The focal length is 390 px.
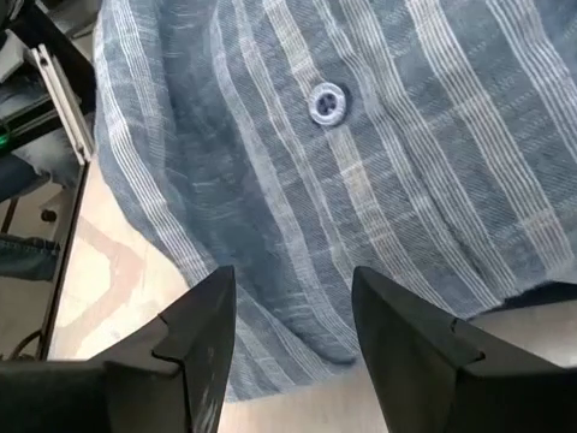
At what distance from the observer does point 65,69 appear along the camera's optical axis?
1.585 feet

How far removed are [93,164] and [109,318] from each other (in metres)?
0.23

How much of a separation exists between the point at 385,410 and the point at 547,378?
0.05 metres

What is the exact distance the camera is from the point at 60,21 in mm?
465

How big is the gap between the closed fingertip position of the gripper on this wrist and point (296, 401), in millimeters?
169

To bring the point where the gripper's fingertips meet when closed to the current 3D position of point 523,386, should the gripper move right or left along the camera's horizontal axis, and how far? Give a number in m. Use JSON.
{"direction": "right", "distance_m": 0.027}

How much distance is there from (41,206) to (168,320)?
216.0 centimetres

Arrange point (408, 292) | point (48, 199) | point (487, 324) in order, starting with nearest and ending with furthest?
1. point (408, 292)
2. point (487, 324)
3. point (48, 199)

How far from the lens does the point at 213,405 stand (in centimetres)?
7.9

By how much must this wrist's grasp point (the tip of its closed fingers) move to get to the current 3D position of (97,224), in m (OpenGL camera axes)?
(-0.210, 0.011, -0.301)

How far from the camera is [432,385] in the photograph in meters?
0.07

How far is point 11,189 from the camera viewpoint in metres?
1.27

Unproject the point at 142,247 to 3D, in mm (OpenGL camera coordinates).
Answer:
(-142, -30, -368)

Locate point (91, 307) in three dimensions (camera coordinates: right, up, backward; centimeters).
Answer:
(-18.5, -8.6, -35.2)

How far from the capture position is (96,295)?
1.173 feet

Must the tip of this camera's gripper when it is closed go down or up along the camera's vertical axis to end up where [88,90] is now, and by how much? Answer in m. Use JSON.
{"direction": "up", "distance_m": 0.193}

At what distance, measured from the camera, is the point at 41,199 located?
188.9 cm

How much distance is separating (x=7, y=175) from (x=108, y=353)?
1.48 meters

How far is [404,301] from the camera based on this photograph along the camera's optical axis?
0.277 ft

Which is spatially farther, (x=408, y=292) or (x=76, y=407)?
(x=408, y=292)

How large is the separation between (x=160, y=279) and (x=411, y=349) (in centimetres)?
29.9

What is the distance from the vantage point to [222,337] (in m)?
0.09

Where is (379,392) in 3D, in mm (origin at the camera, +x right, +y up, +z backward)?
(21, -40, -91)

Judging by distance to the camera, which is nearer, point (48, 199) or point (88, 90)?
point (88, 90)

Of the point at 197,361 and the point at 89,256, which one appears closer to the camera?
the point at 197,361

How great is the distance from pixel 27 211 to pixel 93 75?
5.758ft

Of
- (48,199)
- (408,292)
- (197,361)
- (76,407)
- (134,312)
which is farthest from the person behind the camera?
(48,199)
